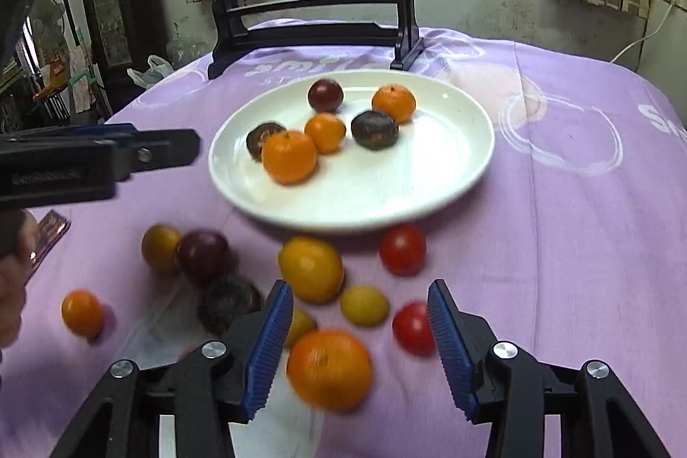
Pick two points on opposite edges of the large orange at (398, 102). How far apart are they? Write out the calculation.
Actual span ≈ 4.4 cm
Endpoints: (376, 91), (414, 111)
Span in the image = √((414 - 376)² + (111 - 91)²) = 43 px
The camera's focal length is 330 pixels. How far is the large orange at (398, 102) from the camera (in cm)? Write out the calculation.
Distance = focal length · actual span / span in the image = 330 · 4.4 / 43 = 33.8 cm
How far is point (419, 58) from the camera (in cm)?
47.2
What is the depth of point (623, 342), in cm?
14.5
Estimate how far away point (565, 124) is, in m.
0.306
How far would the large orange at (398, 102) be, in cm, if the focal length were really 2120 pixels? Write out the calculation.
Distance = focal length · actual span / span in the image = 2120 · 4.4 / 43 = 216.9 cm
